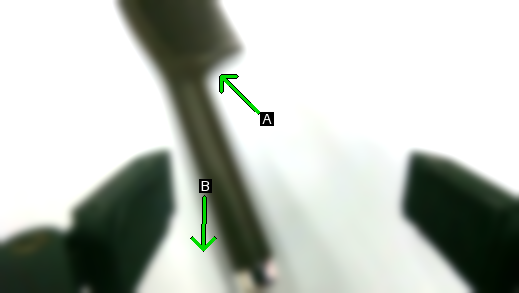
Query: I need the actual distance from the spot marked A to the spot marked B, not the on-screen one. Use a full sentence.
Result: The segment joining the spot marked A and the spot marked B has a length of 9.0 cm.
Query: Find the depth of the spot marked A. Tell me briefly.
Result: The depth of the spot marked A is 16.0 cm.
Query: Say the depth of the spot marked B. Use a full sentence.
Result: The scene depth at the spot marked B is 13.8 cm.
